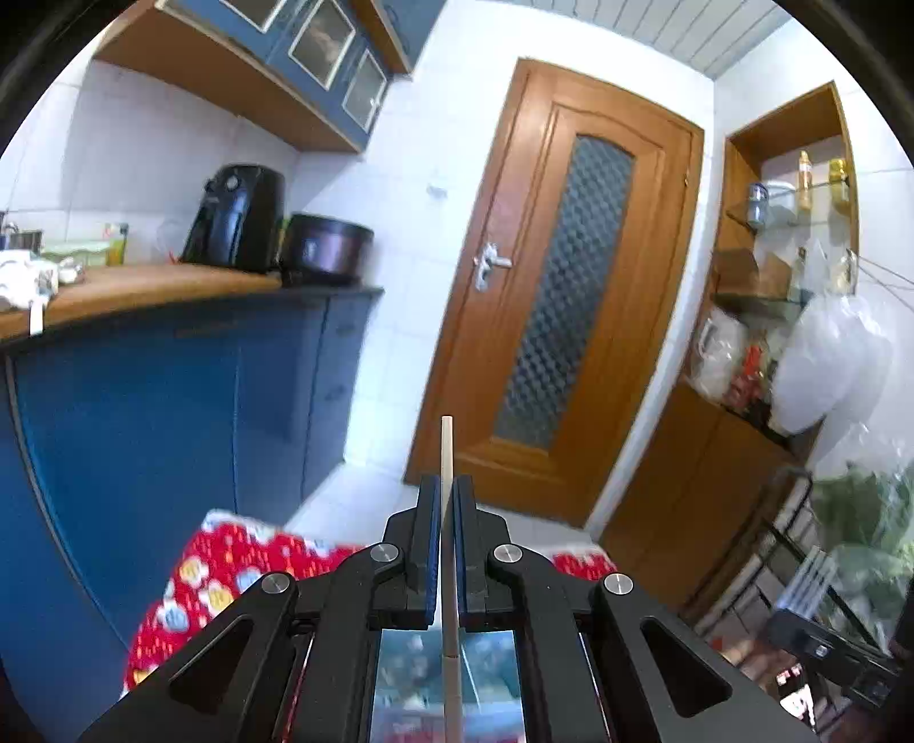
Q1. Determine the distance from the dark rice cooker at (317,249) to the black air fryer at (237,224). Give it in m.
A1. Best guess: 0.345 metres.

